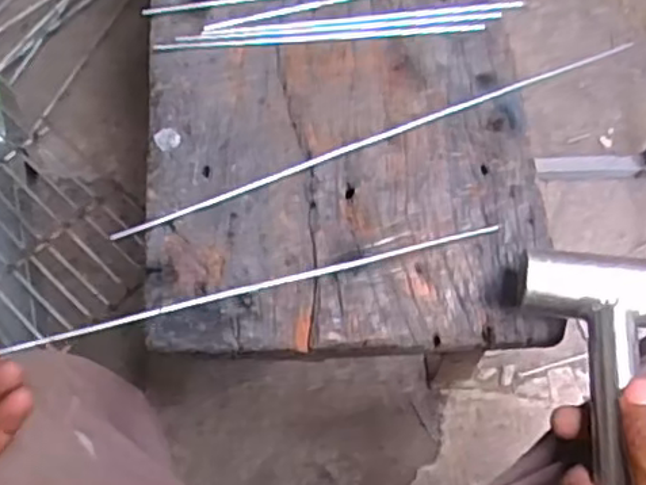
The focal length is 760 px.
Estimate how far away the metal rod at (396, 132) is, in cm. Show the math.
Opposite edges: (113, 237), (629, 43)
Actual span ≈ 35.3 cm
Span in pixels = √((629 − 113)² + (237 − 43)²) = 551 px
Distance from the camera = focal length × actual span / span in pixels = 760 × 35.3 / 551 = 48.7 cm
